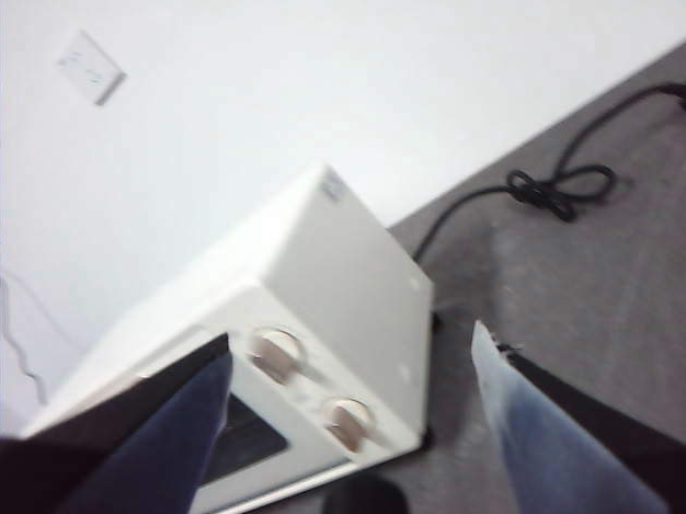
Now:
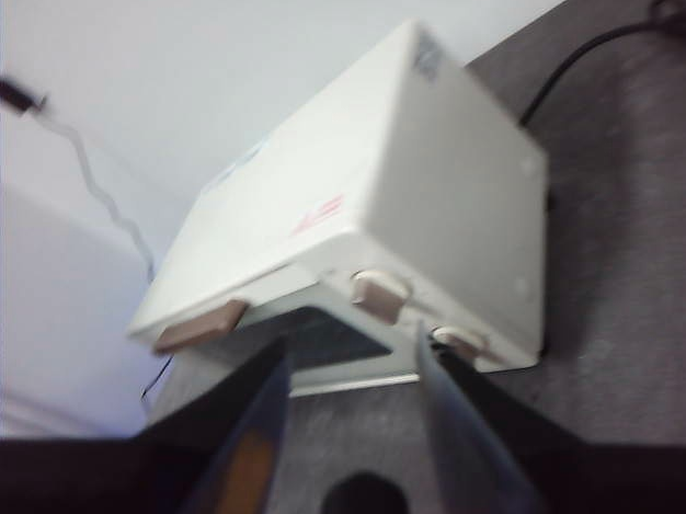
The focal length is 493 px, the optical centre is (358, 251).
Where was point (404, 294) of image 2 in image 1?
[298, 356]
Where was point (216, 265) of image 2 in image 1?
[123, 349]
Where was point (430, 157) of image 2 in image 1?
[328, 250]
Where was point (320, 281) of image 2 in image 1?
hidden
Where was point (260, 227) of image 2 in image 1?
[173, 309]
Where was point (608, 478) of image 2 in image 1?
on the gripper
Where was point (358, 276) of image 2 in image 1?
[258, 333]
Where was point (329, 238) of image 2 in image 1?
[234, 294]
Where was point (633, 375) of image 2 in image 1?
[501, 449]
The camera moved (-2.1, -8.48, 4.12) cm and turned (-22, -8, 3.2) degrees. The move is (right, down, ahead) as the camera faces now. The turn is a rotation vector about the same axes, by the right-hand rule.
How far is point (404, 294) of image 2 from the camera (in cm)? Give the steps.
Same point in image 1: (298, 356)
Lens distortion: small
With the camera's turn undone = (298, 356) rotated by (22, 8, -3.2) degrees = (369, 165)
Disparity in y = 165 - 294 = -129 px
Pixels from centre = 165 - 251 = -86 px
Depth = (focal length · move down - pixels from centre · move ahead) / disparity = (493 · (-8.48) - (-86) · 4.12) / (-129) = (-4180.64 - (-354.32)) / (-129) = -3826.32 / (-129) = 29.7 cm
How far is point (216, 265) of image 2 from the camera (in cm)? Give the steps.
Same point in image 1: (123, 349)
Lens distortion: small
With the camera's turn undone = (123, 349) rotated by (22, 8, -3.2) degrees = (205, 167)
Disparity in y = 167 - 265 = -98 px
Pixels from centre = 167 - 251 = -84 px
Depth = (focal length · move down - pixels from centre · move ahead) / disparity = (493 · (-8.48) - (-84) · 4.12) / (-98) = (-4180.64 - (-346.08)) / (-98) = -3834.56 / (-98) = 39.1 cm
